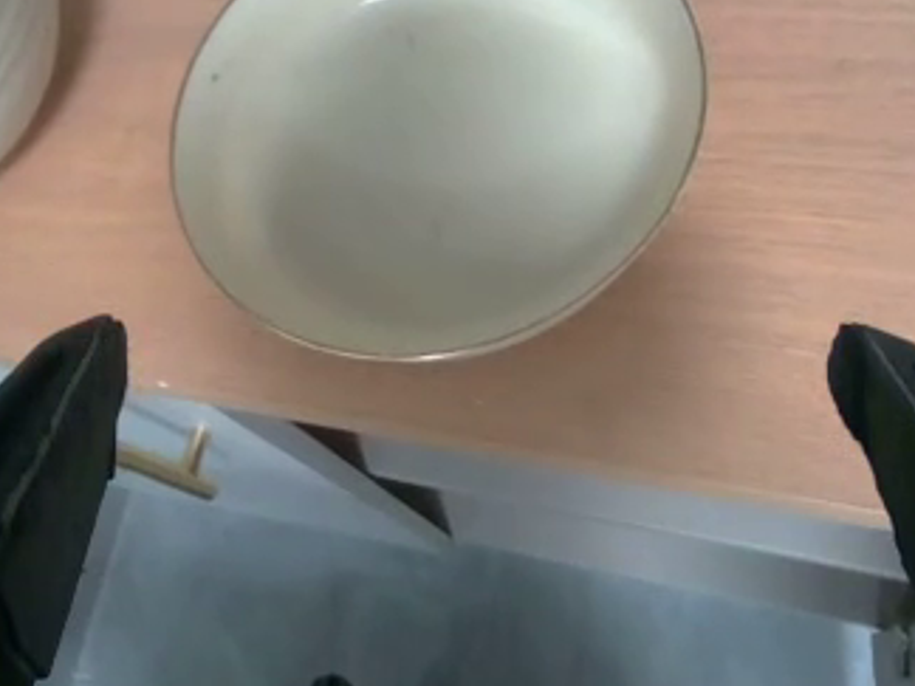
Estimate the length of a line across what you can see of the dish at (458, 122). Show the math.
Physical size ≈ 14.7 cm
Opposite edges: (176, 122), (701, 122)
Size in pixels = 701 - 176 = 525 px
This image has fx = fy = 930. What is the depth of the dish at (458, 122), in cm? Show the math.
Distance from the camera = focal length · physical size / size in pixels = 930 · 14.7 / 525 = 26.0 cm
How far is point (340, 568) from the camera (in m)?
1.035
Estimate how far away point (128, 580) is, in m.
1.096
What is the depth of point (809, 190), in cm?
24.9
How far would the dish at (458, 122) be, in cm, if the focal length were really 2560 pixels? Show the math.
Distance from the camera = focal length · physical size / size in pixels = 2560 · 14.7 / 525 = 71.7 cm
